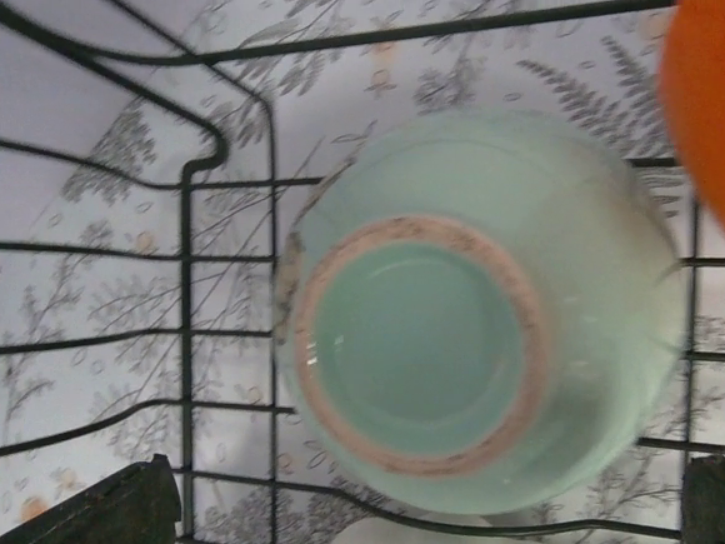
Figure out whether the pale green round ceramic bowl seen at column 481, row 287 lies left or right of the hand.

Right

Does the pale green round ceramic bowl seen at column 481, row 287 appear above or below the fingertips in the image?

Above

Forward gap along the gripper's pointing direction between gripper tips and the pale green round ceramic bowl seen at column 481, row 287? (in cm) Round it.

2 centimeters

